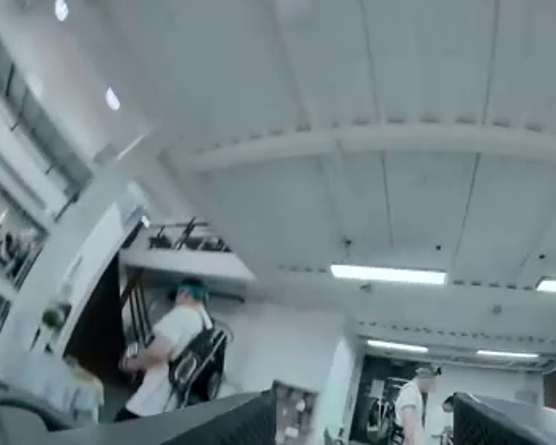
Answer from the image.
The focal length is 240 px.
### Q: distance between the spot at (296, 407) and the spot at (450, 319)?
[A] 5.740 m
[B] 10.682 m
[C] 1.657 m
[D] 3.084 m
[D]

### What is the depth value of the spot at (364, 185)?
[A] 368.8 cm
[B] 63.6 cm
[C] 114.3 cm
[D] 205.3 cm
[D]

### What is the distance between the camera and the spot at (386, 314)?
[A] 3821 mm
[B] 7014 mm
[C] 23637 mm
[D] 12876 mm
[A]

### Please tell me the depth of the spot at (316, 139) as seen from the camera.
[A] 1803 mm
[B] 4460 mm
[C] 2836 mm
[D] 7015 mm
[A]

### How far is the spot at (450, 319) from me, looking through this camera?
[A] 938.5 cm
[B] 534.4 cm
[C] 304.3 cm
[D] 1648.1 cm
[C]

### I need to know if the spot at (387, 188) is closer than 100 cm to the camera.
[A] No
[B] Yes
[A]

